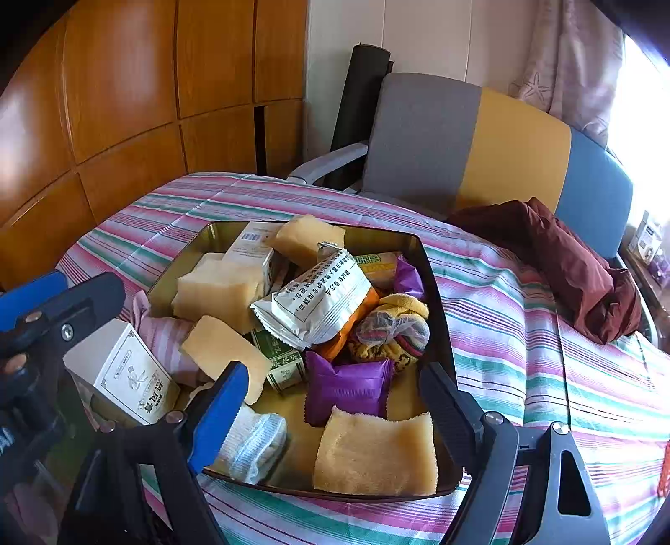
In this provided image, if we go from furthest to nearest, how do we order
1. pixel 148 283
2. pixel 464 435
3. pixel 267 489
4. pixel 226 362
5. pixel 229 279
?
pixel 148 283 → pixel 229 279 → pixel 226 362 → pixel 267 489 → pixel 464 435

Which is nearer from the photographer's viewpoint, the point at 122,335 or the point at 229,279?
the point at 122,335

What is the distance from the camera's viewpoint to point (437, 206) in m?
0.851

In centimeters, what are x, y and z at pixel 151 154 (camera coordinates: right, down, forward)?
(-57.2, -43.9, 56.9)

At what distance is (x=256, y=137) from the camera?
0.958m

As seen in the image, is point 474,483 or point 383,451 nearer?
point 474,483

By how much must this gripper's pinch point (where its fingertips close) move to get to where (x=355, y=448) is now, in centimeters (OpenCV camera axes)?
(1.2, 5.5, 0.4)

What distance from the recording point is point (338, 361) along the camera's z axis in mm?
198

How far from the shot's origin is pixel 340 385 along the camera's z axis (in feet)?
0.551

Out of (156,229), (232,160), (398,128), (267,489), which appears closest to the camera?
(267,489)

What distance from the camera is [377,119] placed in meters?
0.802

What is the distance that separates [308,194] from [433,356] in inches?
15.50

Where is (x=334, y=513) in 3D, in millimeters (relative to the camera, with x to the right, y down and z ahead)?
(1, 154, 133)

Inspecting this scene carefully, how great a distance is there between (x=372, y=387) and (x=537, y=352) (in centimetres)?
23.3

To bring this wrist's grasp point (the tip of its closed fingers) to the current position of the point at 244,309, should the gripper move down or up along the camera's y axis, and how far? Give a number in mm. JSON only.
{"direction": "up", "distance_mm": 25}

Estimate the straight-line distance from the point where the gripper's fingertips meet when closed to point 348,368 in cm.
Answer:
5.1

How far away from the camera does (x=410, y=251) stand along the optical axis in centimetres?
29.8

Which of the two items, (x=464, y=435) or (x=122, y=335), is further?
(x=122, y=335)

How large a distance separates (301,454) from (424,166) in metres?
0.932

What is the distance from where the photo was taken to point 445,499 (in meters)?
0.136

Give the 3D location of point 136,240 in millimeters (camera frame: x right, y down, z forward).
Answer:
(-364, -100, 366)

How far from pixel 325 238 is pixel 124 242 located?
1.307 feet

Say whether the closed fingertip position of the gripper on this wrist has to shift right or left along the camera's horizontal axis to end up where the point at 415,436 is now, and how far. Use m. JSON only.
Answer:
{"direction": "right", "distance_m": 0.048}

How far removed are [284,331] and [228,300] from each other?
0.049 meters

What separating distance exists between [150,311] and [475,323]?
333 millimetres

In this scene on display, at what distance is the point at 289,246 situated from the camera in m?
0.256

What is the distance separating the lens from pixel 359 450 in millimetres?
132
